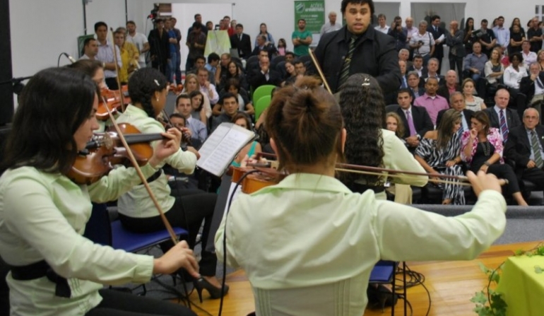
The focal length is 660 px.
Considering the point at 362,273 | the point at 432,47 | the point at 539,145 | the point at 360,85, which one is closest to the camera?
the point at 362,273

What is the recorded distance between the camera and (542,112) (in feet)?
24.3

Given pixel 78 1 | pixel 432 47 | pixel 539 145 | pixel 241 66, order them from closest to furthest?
pixel 539 145
pixel 78 1
pixel 241 66
pixel 432 47

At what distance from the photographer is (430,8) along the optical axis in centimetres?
1377

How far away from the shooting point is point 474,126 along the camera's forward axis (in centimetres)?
554

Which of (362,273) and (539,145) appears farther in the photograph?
(539,145)

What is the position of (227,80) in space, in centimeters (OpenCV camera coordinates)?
(-57, -97, 832)

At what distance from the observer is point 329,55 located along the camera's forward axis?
354 centimetres

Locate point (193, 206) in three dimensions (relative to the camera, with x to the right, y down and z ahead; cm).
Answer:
(-40, 25, 333)

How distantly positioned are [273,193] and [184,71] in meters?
11.6

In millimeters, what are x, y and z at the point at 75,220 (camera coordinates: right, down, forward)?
(-555, 175, 1856)

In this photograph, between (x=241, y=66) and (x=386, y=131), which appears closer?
(x=386, y=131)

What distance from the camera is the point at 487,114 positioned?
616 cm

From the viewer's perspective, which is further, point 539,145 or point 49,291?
point 539,145

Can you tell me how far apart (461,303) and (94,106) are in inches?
86.3

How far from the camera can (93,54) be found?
7.46m

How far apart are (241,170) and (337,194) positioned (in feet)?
2.60

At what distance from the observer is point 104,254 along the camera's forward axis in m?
1.68

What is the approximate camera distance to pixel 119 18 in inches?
423

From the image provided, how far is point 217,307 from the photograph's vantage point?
328cm

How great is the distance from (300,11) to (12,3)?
829cm

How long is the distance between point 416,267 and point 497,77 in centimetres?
750

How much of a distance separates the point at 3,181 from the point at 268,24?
12.1 m
